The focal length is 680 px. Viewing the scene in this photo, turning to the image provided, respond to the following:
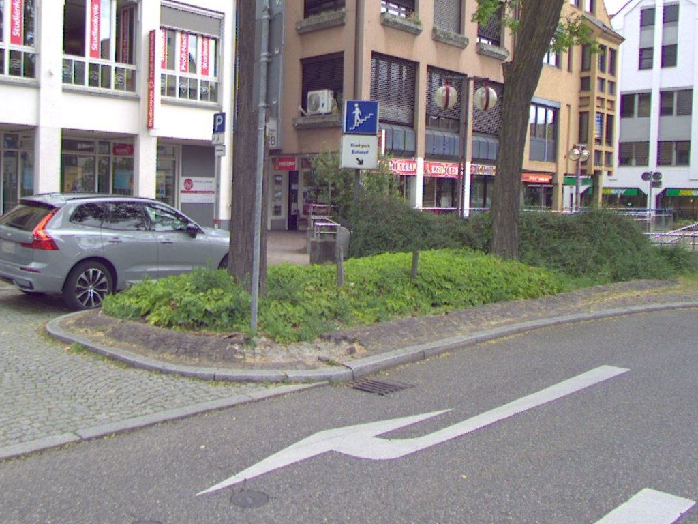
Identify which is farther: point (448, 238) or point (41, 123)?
point (41, 123)

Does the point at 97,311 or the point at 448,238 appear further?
the point at 448,238

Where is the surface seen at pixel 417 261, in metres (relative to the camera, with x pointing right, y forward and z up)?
(0.93, 9.83, 0.02)

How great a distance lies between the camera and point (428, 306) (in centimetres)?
871

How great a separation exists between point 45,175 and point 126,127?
2.87 m

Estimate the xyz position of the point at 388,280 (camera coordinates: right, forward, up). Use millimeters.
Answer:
(488, 9248, -219)

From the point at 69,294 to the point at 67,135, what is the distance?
12649mm

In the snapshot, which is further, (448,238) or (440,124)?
(440,124)

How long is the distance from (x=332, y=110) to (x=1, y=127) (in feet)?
36.3

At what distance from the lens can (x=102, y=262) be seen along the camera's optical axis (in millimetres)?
9650

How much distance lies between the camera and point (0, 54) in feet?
54.4

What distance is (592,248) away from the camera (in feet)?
48.1

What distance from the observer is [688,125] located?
49696mm

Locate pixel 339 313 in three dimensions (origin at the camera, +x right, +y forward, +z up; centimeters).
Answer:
(-14, 809, -58)

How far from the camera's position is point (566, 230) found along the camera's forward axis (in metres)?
15.4

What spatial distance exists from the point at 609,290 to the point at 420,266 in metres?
3.49

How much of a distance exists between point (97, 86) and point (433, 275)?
12573 millimetres

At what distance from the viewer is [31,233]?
883cm

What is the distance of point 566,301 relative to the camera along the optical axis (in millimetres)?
10412

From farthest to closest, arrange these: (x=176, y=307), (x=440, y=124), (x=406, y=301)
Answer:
(x=440, y=124) → (x=406, y=301) → (x=176, y=307)

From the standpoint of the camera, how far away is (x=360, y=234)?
48.1ft

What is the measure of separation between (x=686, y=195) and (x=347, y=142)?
52479 millimetres

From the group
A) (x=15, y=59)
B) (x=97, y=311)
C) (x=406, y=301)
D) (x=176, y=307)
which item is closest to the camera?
(x=176, y=307)
